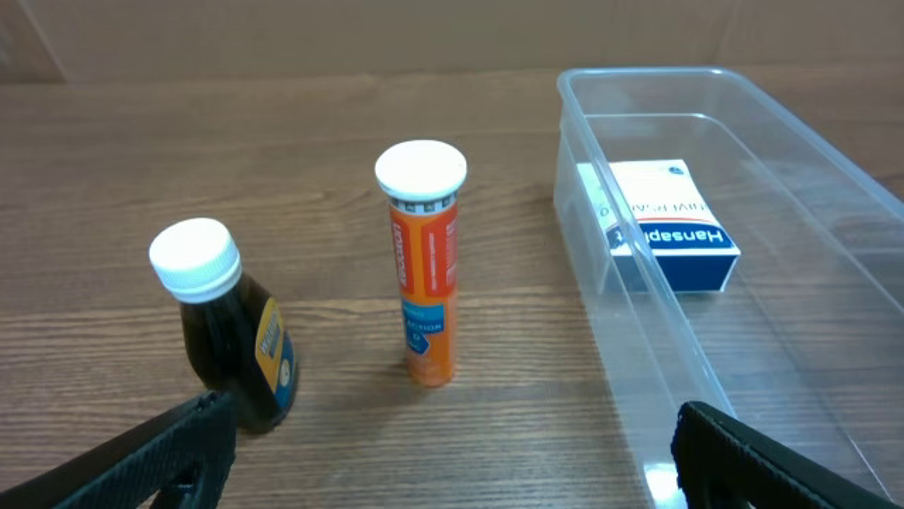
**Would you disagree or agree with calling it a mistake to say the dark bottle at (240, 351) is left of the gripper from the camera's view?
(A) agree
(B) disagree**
(B)

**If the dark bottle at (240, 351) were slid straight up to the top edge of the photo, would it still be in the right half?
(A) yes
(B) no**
(B)

